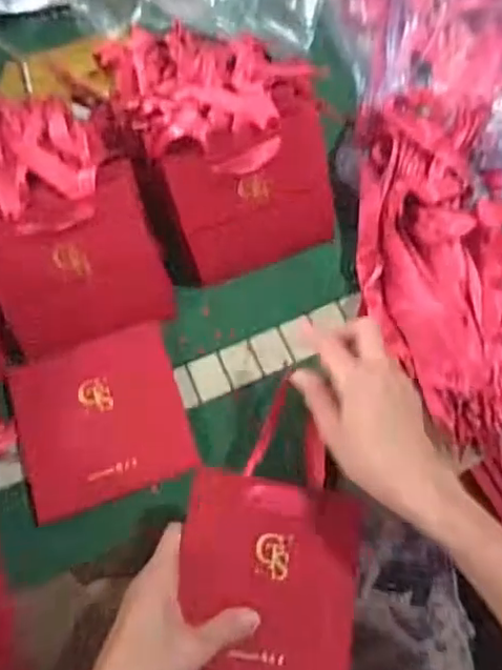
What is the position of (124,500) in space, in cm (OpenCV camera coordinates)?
(-10.7, 13.9, 55.6)

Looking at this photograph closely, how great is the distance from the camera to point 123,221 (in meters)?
0.562

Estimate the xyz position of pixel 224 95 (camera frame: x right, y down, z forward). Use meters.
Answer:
(-0.023, -0.210, 0.551)

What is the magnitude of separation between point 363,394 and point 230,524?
0.135 metres

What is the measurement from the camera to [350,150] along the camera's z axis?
0.642 metres

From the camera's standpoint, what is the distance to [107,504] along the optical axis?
55.6cm

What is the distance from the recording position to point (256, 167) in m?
0.542

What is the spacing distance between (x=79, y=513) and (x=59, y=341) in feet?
0.480

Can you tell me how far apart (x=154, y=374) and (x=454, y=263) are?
292 mm

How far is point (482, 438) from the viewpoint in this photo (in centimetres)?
55.6

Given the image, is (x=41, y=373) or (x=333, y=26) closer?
(x=41, y=373)

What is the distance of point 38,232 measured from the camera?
544 mm

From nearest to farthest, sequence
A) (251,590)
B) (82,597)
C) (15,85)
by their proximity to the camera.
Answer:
(251,590) → (82,597) → (15,85)

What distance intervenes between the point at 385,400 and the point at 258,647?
19.2 cm

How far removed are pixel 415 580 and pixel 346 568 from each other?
0.445 ft

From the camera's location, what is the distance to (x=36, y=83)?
0.705m

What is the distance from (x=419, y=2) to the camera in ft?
2.235

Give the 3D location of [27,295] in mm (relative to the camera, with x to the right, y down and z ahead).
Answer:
(-191, -35, 551)

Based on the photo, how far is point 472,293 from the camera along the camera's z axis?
58.9 cm

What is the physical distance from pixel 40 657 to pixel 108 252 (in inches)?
12.93

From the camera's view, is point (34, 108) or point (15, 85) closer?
point (34, 108)

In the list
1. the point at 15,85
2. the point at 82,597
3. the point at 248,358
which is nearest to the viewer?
the point at 82,597
